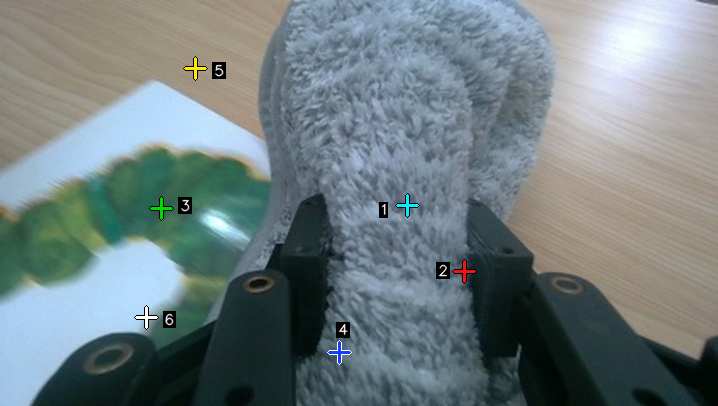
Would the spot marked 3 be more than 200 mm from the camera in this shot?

no

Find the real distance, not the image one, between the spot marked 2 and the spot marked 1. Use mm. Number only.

18

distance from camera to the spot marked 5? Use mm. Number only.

210

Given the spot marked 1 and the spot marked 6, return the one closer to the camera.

spot marked 1

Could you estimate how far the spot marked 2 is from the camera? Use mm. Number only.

77

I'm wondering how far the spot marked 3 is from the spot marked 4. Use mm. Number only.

97

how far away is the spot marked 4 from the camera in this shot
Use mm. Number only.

69

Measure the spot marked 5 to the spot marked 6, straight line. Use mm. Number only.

152

